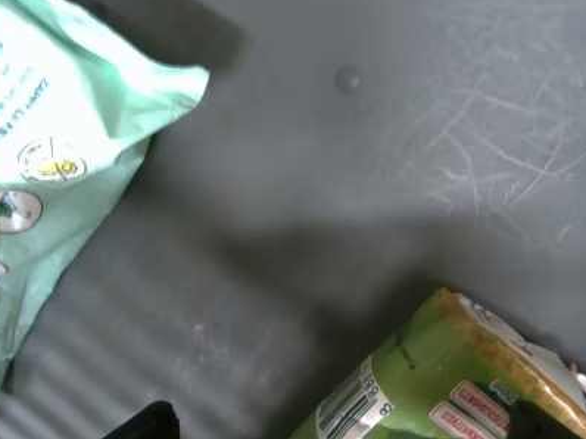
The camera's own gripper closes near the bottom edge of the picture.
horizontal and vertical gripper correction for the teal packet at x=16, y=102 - Left: 66mm, up: 58mm
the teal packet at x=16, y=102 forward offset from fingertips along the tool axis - 33mm
